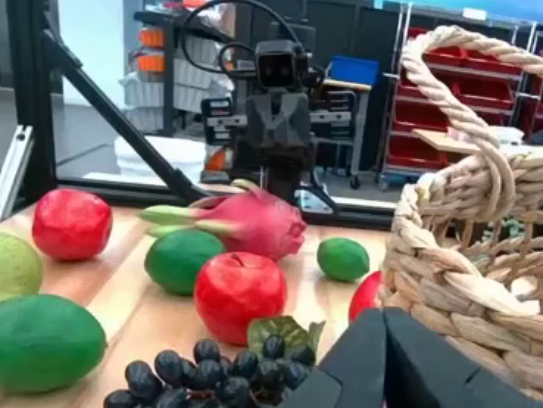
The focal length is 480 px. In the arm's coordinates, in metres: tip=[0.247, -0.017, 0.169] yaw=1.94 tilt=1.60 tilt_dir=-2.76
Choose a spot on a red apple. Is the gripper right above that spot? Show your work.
Red apple: pixel (240, 279)
Spot straight below the gripper: below the image
Error right in the image ≈ -0.076 m
Error up in the image ≈ 0.266 m
Image right, in the arm's axes = (cos(yaw), sin(yaw)) = (cos(1.94), sin(1.94)) = (-0.361, 0.933)
Image up, in the arm's axes = (-sin(yaw), cos(yaw)) = (-0.933, -0.361)
Move = error right · image right + error up · image up = -0.076 · (-0.361, 0.933) + 0.266 · (-0.933, -0.361) = (-0.221, -0.167) m
New position = tip + move = (0.247, -0.017) + (-0.221, -0.167) = (0.026, -0.184) m
Distance to move = √((-0.221)² + (-0.167)²) = 0.277 m
Lined up (within 0.02 m)? 0.277 ≥ 0.02, so no
